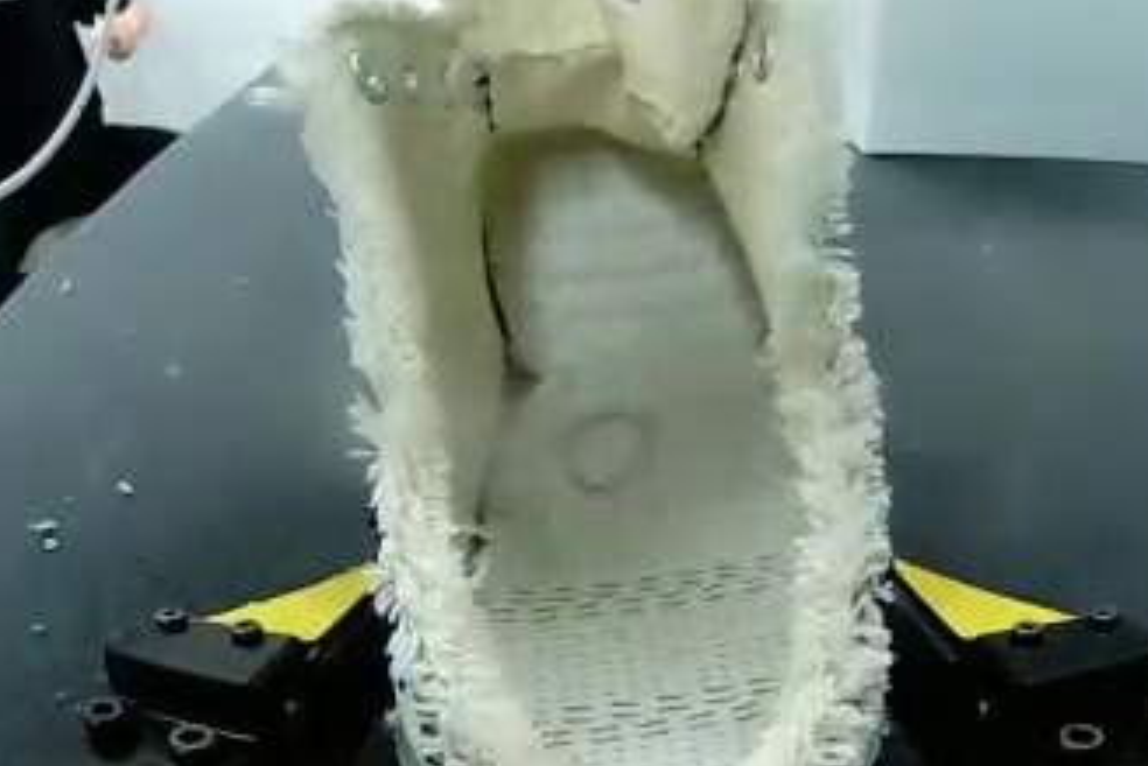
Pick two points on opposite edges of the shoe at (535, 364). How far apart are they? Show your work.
Actual size ≈ 7.3 cm
Edges: (359, 392), (860, 314)
Apparent size = sqrt((860 - 359)^2 + (392 - 314)^2) = 507 px
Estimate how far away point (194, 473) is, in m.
0.153
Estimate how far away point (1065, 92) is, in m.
0.344
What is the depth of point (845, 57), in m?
0.353
